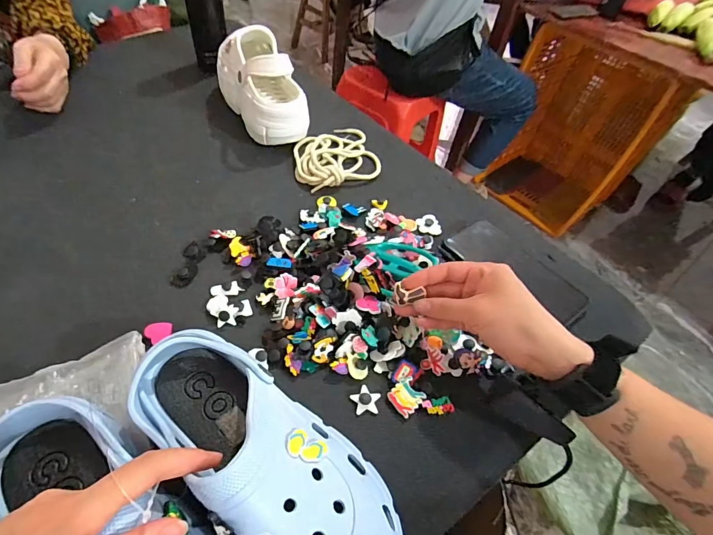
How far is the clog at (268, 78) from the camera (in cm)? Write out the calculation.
Edge pixels: (237, 29), (288, 145)
Actual size ~ 19.6 cm
Size in pixels = sqrt((288 - 237)**2 + (145 - 29)**2) = 127 px
Focal length ~ 380 px
Depth = focal length * actual size / size in pixels = 380 * 19.6 / 127 = 58.6 cm
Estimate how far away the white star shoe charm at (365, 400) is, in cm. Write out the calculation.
Edge pixels: (349, 398), (380, 398)
Actual size ~ 2.9 cm
Size in pixels = 380 - 349 = 31 px
Depth = focal length * actual size / size in pixels = 380 * 2.9 / 31 = 35.5 cm
